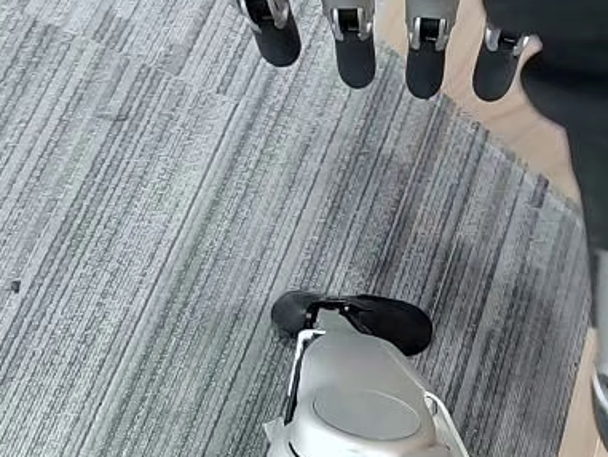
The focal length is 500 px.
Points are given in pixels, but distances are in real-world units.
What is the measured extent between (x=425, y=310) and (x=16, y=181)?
17.78 inches

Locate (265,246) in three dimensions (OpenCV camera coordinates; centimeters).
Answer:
(-4.0, 1.9, 56.6)

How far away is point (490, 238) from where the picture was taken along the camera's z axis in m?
0.583

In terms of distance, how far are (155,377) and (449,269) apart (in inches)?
13.33

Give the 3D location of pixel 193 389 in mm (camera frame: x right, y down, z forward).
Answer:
(-110, 165, 548)

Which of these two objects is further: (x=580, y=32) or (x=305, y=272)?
(x=305, y=272)

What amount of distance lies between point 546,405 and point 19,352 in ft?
1.874

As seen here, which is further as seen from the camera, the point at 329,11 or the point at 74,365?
the point at 74,365

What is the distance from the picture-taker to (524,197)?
591 millimetres

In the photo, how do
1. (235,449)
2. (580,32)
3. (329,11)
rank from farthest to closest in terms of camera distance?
(235,449) → (329,11) → (580,32)

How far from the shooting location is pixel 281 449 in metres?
0.254

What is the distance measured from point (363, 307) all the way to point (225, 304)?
14.8cm

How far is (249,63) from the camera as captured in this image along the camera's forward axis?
58.6cm

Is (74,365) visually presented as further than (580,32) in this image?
Yes

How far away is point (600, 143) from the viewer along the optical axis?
58 mm

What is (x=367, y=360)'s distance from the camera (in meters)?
0.305

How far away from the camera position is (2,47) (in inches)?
22.56

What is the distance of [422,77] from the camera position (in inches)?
6.38

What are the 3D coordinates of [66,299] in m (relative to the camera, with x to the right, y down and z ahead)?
(-0.233, 0.070, 0.550)

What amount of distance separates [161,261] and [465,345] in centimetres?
35.3

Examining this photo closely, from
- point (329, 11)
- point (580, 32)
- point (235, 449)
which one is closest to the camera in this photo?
point (580, 32)

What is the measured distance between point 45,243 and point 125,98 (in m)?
0.171

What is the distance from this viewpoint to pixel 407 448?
224 millimetres
